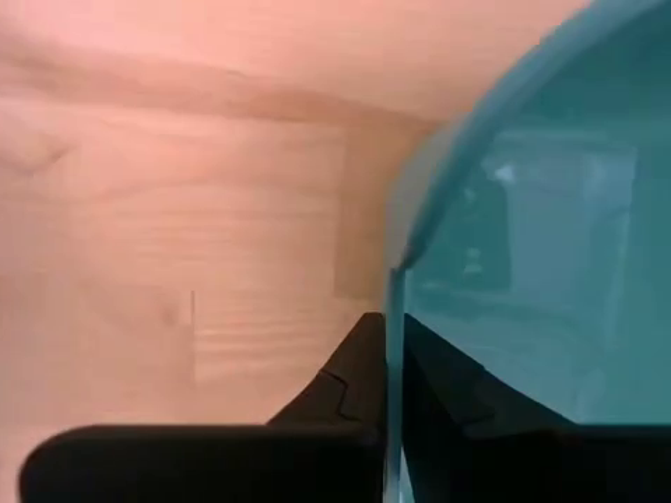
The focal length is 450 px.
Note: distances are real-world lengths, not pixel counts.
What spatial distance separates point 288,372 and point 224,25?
3.78 inches

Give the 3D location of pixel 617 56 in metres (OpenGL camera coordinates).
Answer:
(0.072, 0.050, -0.114)

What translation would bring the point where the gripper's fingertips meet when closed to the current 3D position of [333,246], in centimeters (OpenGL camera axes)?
(-1.2, 2.2, -1.7)

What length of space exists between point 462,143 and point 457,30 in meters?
0.028

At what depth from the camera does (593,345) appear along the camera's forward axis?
130mm

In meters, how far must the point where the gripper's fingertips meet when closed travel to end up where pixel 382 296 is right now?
0.022

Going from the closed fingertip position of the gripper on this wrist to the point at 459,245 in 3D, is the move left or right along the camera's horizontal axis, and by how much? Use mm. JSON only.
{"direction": "right", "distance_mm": 22}

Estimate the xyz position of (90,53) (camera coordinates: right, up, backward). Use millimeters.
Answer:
(-60, 48, -110)

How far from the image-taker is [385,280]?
0.422 feet

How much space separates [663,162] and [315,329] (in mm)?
107

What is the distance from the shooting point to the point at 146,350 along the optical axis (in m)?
0.134

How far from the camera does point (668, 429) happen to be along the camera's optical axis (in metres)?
0.034

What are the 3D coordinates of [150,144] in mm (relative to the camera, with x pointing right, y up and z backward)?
(-48, 28, -117)

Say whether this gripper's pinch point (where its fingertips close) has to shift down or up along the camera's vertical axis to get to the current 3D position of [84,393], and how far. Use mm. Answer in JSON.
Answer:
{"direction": "down", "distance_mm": 23}

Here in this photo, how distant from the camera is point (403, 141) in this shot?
0.391 feet

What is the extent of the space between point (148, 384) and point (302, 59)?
104 millimetres

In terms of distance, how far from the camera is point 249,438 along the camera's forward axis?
3.4cm

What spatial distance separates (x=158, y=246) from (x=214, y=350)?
34 mm

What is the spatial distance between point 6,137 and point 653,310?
0.600ft

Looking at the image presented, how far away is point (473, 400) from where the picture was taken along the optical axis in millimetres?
63

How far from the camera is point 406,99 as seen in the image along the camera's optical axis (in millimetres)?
116

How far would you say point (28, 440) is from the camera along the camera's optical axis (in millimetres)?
142
